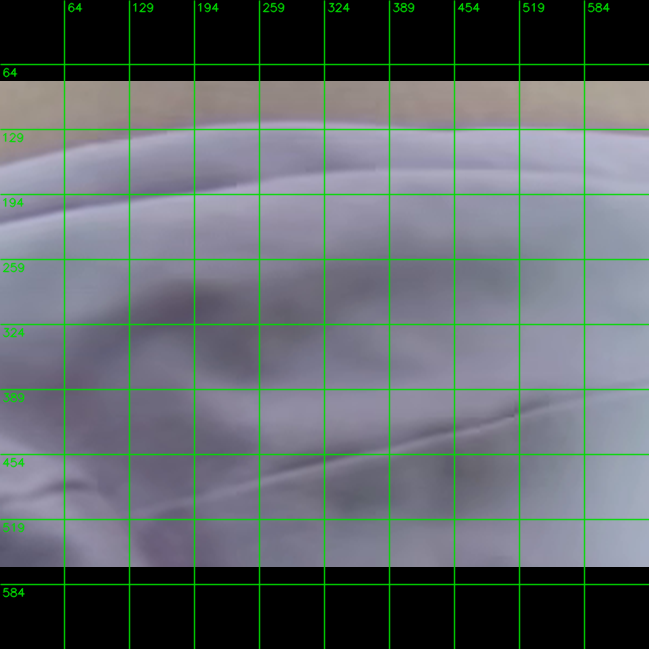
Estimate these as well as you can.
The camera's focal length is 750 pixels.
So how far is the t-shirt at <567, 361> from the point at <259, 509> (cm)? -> 8.1
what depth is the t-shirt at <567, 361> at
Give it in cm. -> 16.1
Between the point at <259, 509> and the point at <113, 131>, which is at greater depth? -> point at <113, 131>
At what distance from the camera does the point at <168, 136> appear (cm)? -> 14.1
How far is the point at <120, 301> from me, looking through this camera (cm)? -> 11.4
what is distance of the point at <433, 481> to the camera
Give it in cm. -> 13.5
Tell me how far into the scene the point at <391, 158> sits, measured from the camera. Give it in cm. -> 15.7
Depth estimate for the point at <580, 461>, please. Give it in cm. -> 15.6
